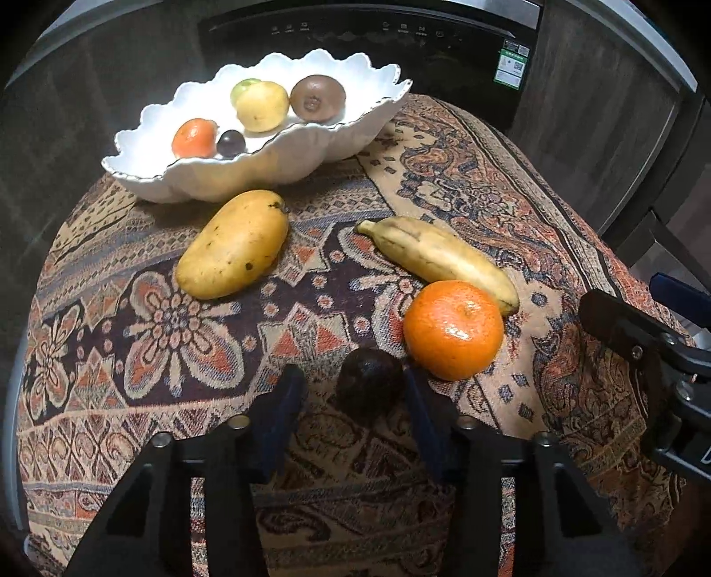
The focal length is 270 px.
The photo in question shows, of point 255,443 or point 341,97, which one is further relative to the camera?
point 341,97

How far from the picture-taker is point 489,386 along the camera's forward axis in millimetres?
120

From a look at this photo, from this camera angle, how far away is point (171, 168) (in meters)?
0.11

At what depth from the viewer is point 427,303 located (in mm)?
112

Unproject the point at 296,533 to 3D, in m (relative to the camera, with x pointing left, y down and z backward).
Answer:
(0.025, 0.103, -0.087)

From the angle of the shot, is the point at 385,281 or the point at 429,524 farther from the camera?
the point at 385,281

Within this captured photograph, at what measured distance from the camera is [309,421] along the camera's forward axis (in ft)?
0.38

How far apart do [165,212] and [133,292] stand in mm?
81

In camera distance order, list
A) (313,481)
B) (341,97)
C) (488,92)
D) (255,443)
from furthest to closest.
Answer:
1. (488,92)
2. (341,97)
3. (313,481)
4. (255,443)

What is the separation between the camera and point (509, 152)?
0.770 feet

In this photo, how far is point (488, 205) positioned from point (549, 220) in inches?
2.42

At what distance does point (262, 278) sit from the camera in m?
0.15

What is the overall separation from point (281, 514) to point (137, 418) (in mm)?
95

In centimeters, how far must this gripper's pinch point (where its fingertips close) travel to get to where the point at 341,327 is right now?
2.4

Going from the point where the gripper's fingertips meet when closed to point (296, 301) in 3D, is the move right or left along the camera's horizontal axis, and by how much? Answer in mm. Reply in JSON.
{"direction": "left", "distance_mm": 30}

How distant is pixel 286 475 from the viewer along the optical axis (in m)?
0.10

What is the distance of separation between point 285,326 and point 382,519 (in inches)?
4.22

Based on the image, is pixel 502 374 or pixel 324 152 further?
pixel 324 152

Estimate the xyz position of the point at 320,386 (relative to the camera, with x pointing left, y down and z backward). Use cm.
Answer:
(1.5, 4.0, -12.3)

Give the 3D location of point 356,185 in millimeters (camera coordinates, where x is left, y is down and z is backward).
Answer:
(-3, -88, -195)

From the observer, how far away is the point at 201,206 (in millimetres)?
187

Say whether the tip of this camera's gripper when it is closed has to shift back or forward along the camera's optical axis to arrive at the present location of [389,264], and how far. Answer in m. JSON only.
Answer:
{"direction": "forward", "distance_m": 0.028}

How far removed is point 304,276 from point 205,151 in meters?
0.17

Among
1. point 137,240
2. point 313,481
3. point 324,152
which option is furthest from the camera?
point 137,240

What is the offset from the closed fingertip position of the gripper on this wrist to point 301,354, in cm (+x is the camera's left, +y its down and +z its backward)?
(2.5, -0.8, -0.1)

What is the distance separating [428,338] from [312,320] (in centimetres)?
6.2

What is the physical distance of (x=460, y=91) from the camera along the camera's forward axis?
32.6 cm
